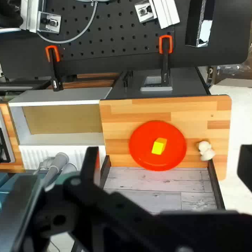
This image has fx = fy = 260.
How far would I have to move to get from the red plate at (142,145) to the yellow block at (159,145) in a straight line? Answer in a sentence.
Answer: It's about 6.3 centimeters.
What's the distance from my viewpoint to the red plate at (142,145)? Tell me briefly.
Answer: About 85.2 centimeters from the camera.
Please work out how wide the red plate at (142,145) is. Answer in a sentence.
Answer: It's about 18.8 centimeters across.
